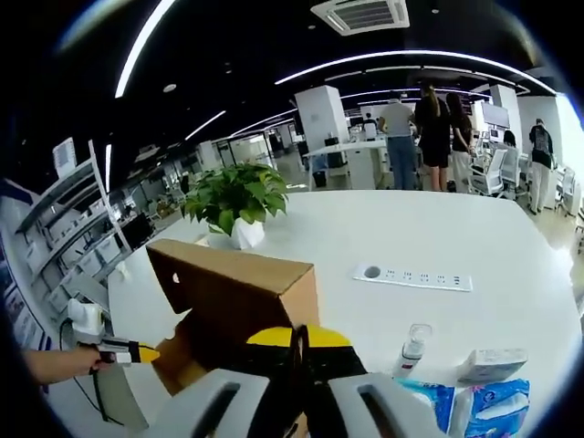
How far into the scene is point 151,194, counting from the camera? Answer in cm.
475.7 centimetres
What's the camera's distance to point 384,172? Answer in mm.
3274 millimetres
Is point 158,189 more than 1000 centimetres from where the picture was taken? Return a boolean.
False
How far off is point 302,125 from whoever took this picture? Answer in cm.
494.8 centimetres
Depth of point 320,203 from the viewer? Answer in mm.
904 millimetres
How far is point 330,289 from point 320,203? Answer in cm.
55.5 centimetres
